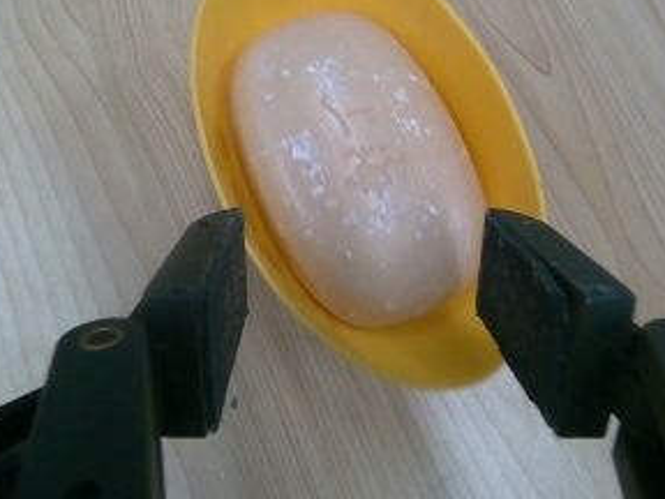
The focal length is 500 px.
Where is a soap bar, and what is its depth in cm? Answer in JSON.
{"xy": [354, 155], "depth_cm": 12.8}
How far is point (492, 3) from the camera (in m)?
0.194
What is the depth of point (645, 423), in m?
0.067
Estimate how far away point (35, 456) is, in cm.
5.0
